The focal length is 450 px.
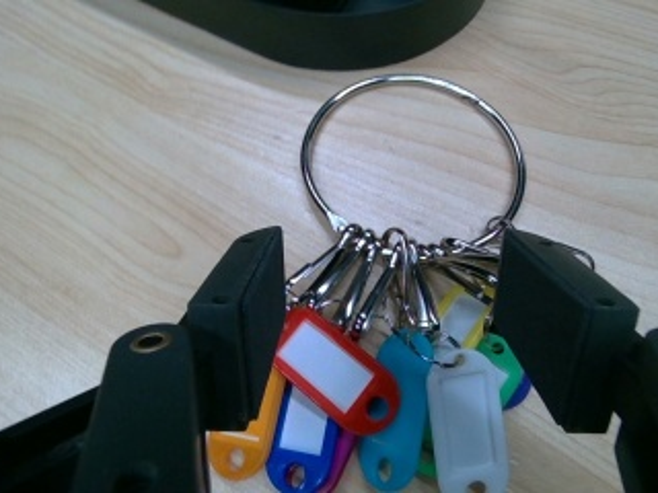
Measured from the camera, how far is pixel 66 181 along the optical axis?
184 mm

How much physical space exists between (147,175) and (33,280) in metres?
0.056

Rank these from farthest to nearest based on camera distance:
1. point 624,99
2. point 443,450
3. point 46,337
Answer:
point 624,99, point 46,337, point 443,450

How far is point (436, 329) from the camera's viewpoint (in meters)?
0.137

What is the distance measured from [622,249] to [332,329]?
0.111 metres

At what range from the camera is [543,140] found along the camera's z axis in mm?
177

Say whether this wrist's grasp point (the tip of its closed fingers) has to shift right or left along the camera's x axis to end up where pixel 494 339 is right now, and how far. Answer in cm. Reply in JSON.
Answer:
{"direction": "right", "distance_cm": 3.7}

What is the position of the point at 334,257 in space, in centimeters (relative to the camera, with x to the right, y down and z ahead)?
(0.2, 0.4, 15.5)

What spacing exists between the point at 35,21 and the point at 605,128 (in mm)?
263

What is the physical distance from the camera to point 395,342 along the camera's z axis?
139 millimetres

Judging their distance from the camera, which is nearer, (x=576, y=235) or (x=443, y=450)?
(x=443, y=450)

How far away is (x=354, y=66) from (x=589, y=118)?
101 mm

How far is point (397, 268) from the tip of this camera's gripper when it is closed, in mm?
40

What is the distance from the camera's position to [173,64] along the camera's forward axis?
20.3 cm

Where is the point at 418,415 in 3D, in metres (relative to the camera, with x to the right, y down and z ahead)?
(0.026, 0.049, 0.127)

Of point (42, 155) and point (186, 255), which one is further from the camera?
point (42, 155)

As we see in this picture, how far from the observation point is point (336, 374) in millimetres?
135

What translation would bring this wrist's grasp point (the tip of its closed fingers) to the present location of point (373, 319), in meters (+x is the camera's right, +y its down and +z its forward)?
(-0.001, 0.016, 0.036)

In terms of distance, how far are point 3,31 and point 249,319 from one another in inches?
8.98

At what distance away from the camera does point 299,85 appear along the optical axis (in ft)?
0.640

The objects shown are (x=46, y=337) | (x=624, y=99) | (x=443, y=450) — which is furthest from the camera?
(x=624, y=99)

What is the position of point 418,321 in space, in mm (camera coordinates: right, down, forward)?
(29, 24, 141)

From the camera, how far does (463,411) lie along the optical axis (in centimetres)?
12.7

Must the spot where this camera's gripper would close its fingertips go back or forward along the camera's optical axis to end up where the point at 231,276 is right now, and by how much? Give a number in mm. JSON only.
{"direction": "back", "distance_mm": 30}

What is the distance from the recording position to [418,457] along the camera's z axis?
123mm

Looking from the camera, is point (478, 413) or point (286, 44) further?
point (286, 44)

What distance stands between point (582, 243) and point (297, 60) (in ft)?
0.455
